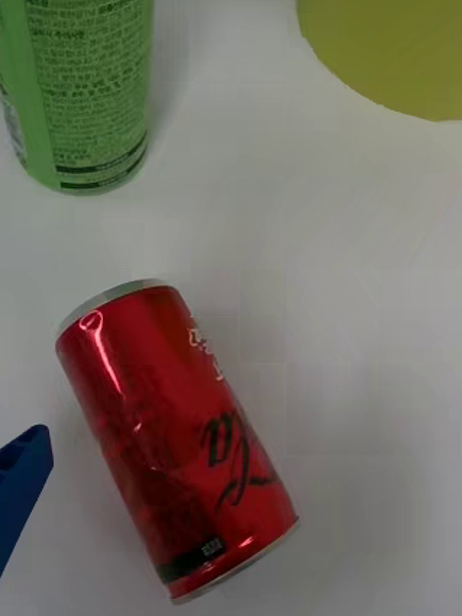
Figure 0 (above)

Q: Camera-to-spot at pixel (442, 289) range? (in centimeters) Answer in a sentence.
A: The depth is 29.0 cm.
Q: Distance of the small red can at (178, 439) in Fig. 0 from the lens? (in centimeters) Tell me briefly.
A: 19.3 cm.
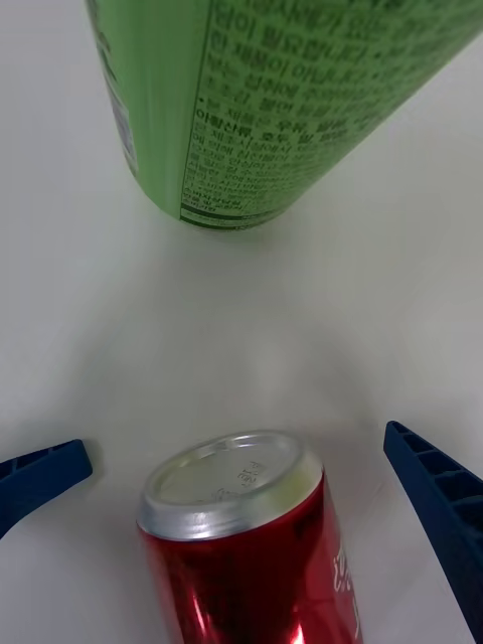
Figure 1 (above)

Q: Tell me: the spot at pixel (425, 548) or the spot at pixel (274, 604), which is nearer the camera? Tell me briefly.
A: The spot at pixel (274, 604), it seems.
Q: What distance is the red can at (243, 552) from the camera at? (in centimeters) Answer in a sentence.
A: I'd say 8.4 cm.
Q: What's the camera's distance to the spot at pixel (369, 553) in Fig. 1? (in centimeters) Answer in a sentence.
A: The camera is 14.6 cm from the spot at pixel (369, 553) in Fig. 1.
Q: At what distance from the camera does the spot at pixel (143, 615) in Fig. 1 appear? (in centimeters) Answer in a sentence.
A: It's 13.1 cm away.
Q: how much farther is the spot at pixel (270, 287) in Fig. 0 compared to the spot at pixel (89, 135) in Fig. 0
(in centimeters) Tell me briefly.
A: Around 4.3 cm deeper.
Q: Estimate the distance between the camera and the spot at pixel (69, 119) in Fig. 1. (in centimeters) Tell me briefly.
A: Depth: 12.6 cm.
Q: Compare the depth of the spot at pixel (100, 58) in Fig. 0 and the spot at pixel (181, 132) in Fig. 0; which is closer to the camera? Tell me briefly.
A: Should be the spot at pixel (100, 58) in Fig. 0.
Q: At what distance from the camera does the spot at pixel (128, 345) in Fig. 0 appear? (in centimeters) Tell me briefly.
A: 20.2 cm from the camera.
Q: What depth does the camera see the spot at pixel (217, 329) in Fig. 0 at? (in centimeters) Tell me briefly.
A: Approximately 26.3 cm.
